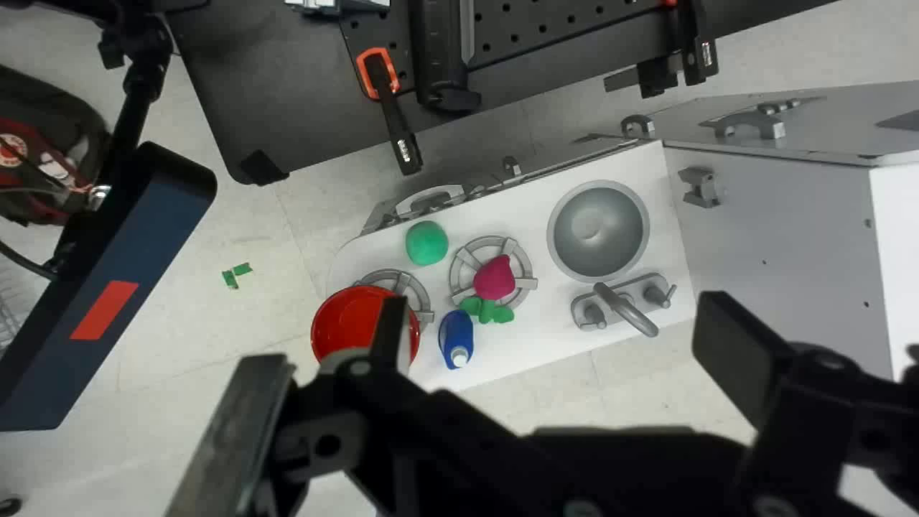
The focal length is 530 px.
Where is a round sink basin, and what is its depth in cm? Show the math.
Location: (599, 230)
Edges: (550, 250), (642, 212)
Apparent size = √((642 - 550)² + (250 - 212)²) = 100 px
True size ≈ 16.5 cm
Distance from the camera = focal length · true size / apparent size = 530 · 16.5 / 100 = 87.5 cm
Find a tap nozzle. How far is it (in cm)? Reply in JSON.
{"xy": [625, 310], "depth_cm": 75.3}
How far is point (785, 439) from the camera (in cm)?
8.4
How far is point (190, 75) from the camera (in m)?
0.46
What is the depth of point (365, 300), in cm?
81.2
